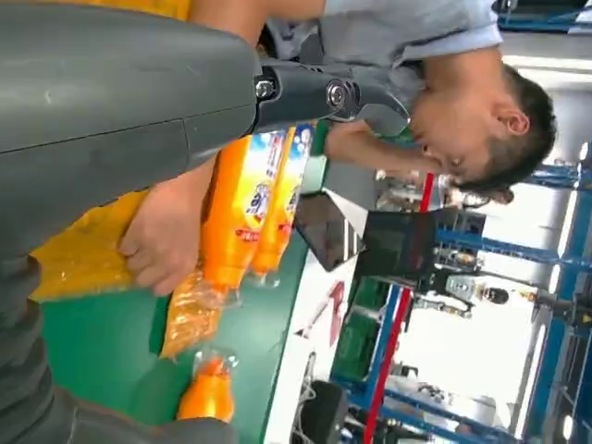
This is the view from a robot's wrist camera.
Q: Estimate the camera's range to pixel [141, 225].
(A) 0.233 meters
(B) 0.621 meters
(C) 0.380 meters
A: C
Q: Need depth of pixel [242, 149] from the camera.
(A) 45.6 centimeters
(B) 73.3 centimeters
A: A
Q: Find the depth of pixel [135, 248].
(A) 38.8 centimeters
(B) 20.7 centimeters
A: A
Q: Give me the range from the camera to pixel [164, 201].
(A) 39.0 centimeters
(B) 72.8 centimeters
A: A
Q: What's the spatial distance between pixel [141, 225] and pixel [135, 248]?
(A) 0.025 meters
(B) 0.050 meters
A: A
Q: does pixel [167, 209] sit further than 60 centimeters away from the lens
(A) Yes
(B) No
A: B
